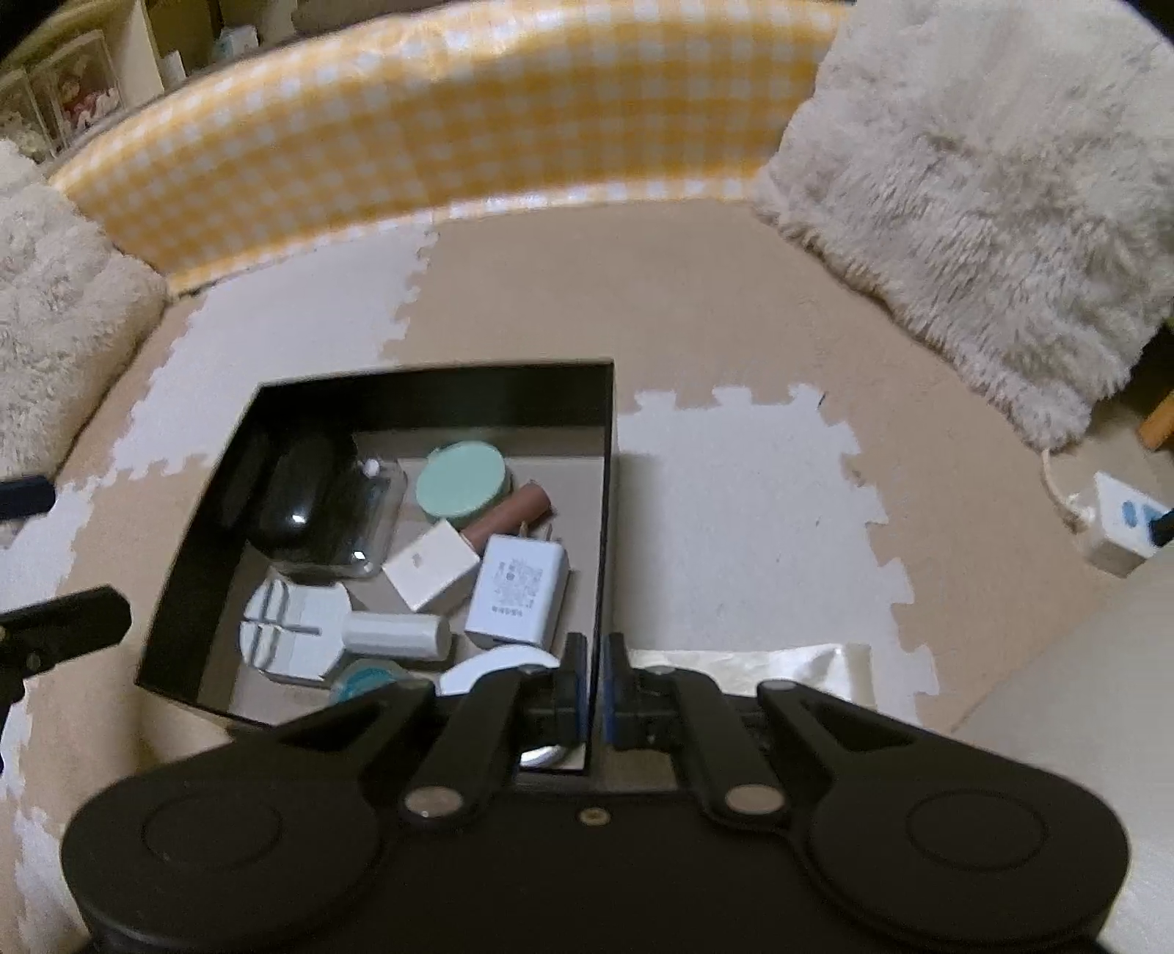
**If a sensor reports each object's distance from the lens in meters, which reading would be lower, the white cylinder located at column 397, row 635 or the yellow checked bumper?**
the white cylinder

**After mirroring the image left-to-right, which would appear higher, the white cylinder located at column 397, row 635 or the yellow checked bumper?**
the yellow checked bumper

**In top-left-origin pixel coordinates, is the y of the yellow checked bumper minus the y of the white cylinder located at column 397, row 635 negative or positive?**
negative

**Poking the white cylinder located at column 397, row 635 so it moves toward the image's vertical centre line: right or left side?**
left

